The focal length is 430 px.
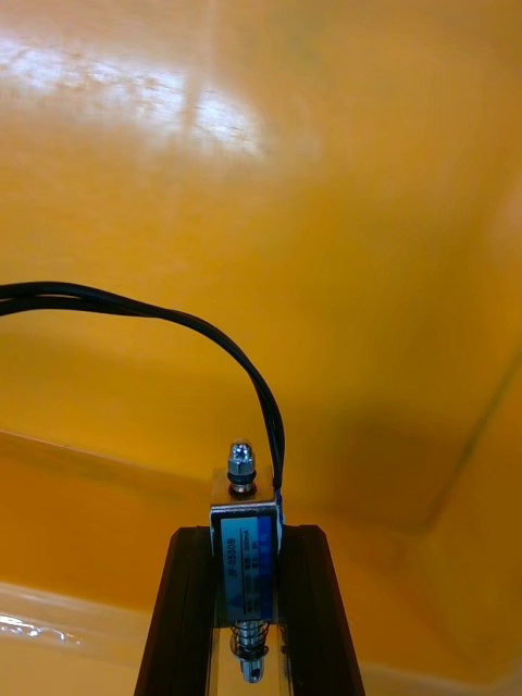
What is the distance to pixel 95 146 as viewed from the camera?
15.2 cm

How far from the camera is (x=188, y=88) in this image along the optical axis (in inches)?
5.70

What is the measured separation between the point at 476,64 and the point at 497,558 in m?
0.18

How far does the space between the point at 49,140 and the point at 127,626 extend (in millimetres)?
173

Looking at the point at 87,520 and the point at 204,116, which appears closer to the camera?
the point at 204,116

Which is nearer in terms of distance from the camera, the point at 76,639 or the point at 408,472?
the point at 76,639

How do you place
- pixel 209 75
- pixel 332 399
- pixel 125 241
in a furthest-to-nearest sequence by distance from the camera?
pixel 332 399 → pixel 125 241 → pixel 209 75

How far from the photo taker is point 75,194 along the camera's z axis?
0.16 metres

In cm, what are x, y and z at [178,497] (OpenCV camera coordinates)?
(-3.3, 7.3, 19.3)

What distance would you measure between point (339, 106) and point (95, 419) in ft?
0.53

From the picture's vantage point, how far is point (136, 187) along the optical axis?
0.513ft

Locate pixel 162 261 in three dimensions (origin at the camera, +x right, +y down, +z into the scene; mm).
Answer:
(-34, -29, 166)

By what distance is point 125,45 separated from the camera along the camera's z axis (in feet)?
0.46

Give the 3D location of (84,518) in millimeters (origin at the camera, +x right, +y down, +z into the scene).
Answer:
(-67, 72, 170)

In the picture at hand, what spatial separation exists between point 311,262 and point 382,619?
0.14 metres

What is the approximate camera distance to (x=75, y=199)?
15.8 cm

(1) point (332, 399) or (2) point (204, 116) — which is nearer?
(2) point (204, 116)

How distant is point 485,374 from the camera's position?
17.8cm

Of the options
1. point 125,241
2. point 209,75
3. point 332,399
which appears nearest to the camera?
point 209,75

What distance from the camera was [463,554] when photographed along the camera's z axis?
0.18m

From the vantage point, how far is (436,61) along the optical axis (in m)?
0.14

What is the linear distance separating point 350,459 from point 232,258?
0.10 m

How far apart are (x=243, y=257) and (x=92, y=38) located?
8.8 cm
